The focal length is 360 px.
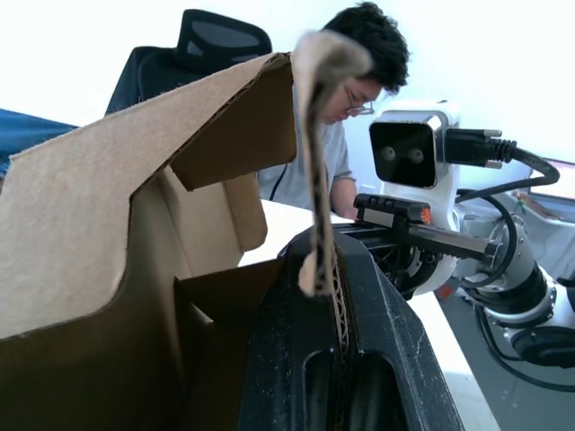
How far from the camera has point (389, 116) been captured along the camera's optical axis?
194 millimetres

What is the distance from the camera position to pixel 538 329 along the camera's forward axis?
31.8 cm

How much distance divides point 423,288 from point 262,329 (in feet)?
0.58

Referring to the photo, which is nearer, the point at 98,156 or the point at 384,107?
the point at 98,156

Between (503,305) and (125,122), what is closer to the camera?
(125,122)

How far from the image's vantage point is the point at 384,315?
0.06 meters

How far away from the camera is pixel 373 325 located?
0.06 metres

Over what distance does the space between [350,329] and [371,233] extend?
135 millimetres

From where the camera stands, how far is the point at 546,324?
31.5cm

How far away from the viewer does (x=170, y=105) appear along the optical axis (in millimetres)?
62

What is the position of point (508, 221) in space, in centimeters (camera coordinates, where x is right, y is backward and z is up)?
(15.8, -25.7, -0.5)

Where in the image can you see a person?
(349, 107)

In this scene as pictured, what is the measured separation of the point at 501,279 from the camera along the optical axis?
0.28 m

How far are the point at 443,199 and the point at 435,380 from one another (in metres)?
0.16

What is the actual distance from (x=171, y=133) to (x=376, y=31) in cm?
92.5

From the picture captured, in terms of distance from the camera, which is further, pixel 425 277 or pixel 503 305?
pixel 503 305

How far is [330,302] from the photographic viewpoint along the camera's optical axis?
0.215 ft

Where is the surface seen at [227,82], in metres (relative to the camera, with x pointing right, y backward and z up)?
(-0.011, -0.061, 0.023)
